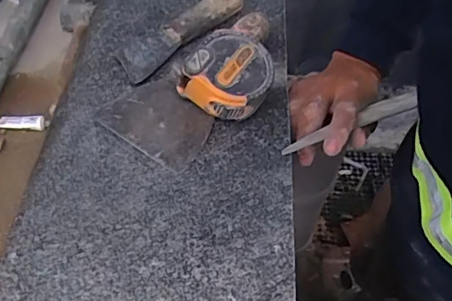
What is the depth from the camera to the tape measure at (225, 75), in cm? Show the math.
Edge pixels: (253, 38), (205, 112)
Physical span parallel to the image plane ≈ 7.5 cm
Span in the image = √((253 - 205)² + (112 - 38)²) = 88 px
Focal length ≈ 480 px
Distance from the camera = focal length × physical span / span in the image = 480 × 7.5 / 88 = 40.9 cm
